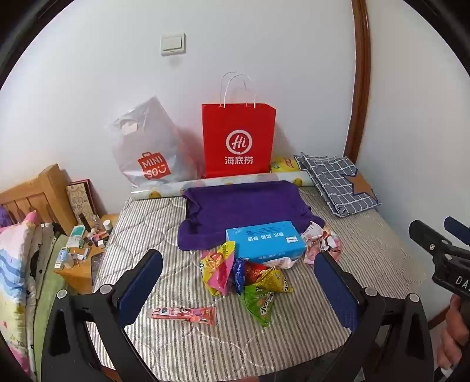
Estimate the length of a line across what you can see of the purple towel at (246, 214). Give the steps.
Real span ~ 34.0 cm
Opposite edges: (184, 220), (310, 208)
Span in the image = sqrt((310 - 184)**2 + (220 - 208)**2) = 127 px
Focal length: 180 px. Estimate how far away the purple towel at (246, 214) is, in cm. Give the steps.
Depth = focal length * real span / span in the image = 180 * 34.0 / 127 = 48.2 cm
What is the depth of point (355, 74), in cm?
55.5
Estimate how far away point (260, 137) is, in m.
0.564
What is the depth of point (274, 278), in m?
0.300
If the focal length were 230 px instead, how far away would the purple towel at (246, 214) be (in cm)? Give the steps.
Depth = focal length * real span / span in the image = 230 * 34.0 / 127 = 61.6 cm
